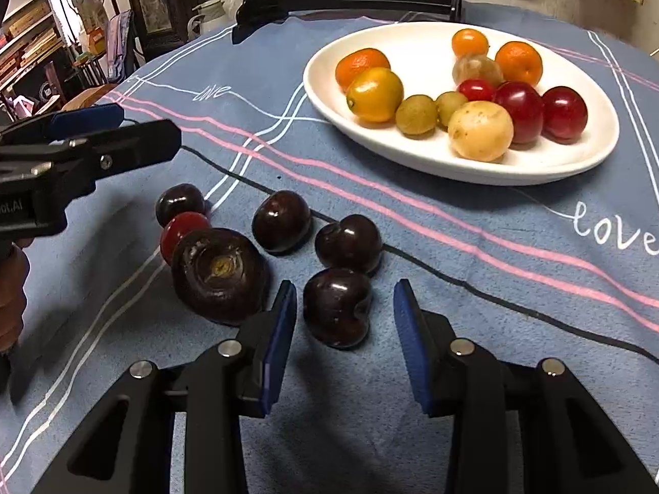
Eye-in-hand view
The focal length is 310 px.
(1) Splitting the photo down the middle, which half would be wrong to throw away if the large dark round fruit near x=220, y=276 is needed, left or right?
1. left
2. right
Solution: 1.
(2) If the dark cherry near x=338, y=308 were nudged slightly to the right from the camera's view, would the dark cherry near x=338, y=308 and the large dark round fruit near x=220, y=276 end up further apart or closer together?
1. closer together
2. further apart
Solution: 2.
